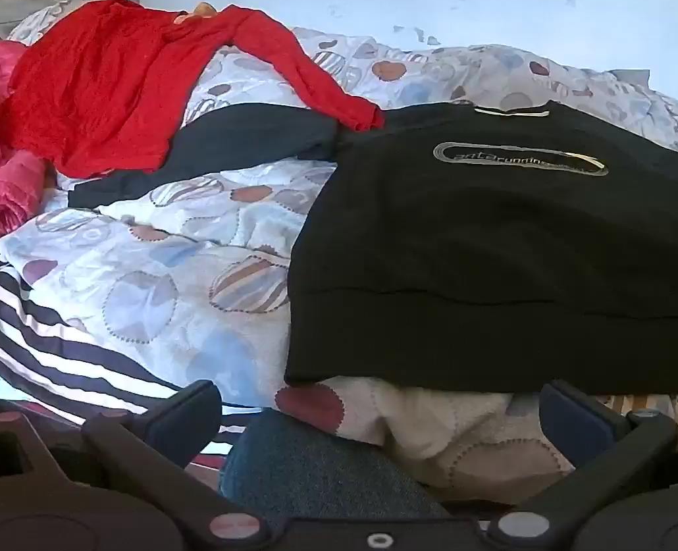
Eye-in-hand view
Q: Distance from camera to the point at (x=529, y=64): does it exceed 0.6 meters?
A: Yes.
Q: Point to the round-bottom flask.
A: Round-bottom flask not visible.
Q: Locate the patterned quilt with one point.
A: (x=145, y=273)
